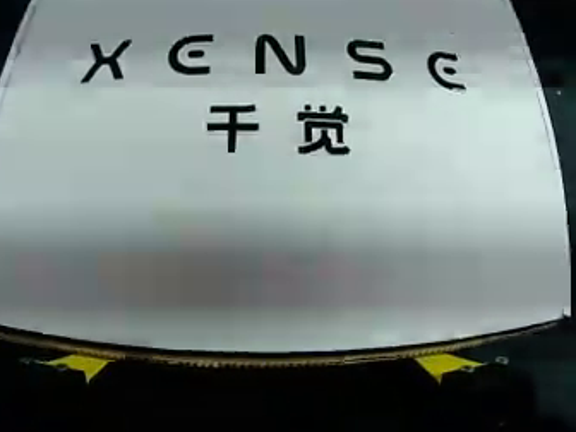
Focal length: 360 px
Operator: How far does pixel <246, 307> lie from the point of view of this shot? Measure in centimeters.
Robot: 7.4cm
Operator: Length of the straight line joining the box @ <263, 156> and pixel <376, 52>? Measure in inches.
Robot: 1.7in
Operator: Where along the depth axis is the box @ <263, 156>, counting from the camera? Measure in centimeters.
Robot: 8.1cm
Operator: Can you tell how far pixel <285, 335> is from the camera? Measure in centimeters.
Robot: 7.4cm
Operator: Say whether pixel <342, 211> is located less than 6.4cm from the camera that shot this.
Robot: nope
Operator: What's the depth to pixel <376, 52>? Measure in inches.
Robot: 3.5in
